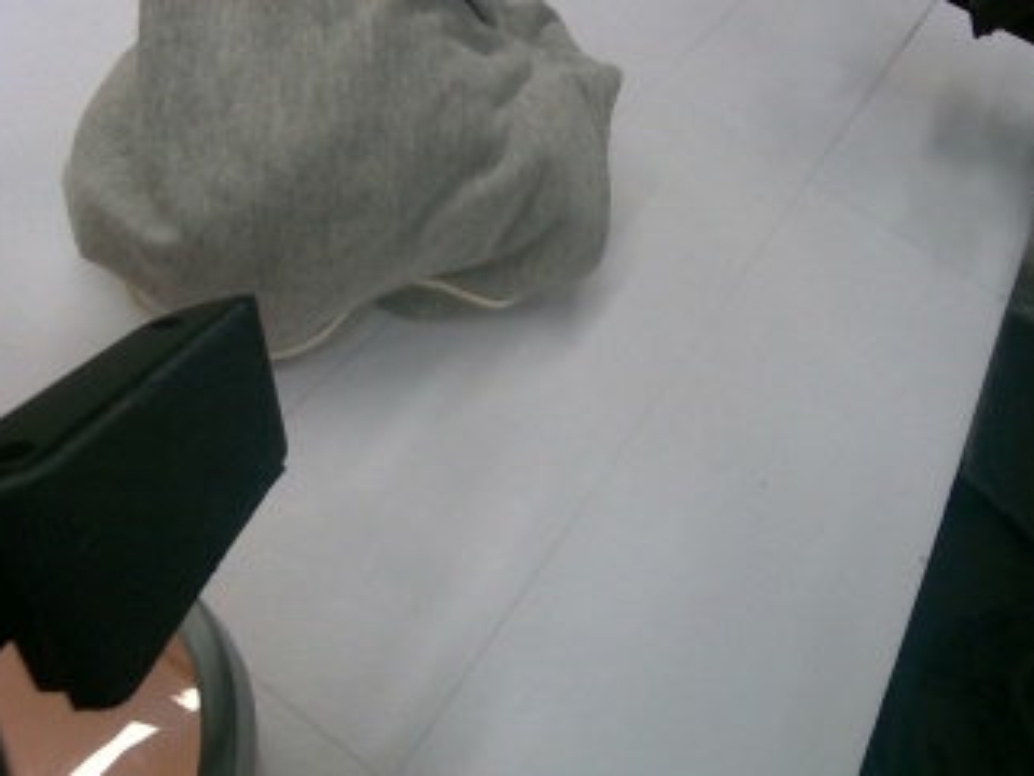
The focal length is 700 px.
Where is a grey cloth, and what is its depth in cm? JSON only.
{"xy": [344, 150], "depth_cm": 17.6}
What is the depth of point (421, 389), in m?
0.24
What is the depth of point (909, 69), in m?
0.41
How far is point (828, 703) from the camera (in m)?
0.21
